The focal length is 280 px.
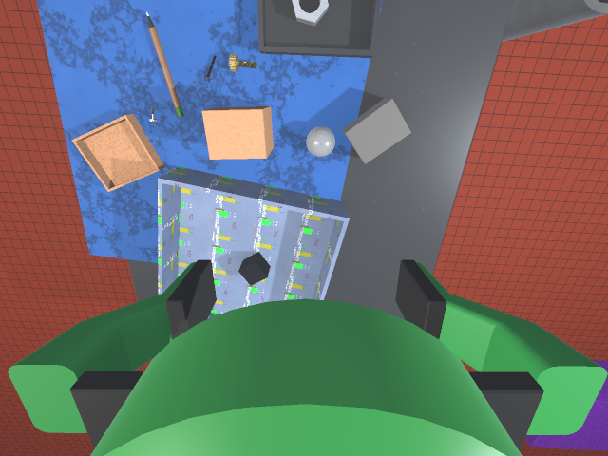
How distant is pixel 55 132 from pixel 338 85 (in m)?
1.160

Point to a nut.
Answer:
(310, 17)

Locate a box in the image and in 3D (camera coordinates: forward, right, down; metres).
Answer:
(238, 132), at (0.333, -0.076, -0.112)

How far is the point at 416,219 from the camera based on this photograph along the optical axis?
462 mm

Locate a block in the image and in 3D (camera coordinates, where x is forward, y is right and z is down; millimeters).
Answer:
(376,130), at (365, 93, -125)

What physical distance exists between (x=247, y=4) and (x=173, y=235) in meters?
0.331

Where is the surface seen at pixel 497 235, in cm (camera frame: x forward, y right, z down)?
(118.4, 80.4, 3.0)

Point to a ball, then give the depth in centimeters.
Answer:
(320, 142), 37.3 centimeters

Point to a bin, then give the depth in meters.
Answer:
(247, 234), 0.474 meters

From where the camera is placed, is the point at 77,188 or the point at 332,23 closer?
the point at 332,23

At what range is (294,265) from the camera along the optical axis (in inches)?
19.64

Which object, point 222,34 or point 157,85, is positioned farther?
point 157,85

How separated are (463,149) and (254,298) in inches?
16.69

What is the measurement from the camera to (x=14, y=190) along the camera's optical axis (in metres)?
1.130

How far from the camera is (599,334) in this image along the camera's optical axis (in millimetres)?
1411

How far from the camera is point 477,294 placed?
1.315 metres

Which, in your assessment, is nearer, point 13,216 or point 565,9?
point 565,9

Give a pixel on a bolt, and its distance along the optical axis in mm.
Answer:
[239,64], 360 mm

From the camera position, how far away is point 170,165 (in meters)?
0.429

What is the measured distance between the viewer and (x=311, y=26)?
34.9cm

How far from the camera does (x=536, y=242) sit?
1.196 m

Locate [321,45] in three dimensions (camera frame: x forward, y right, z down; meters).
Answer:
(0.358, 0.022, -0.230)

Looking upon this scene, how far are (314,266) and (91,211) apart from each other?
0.379m
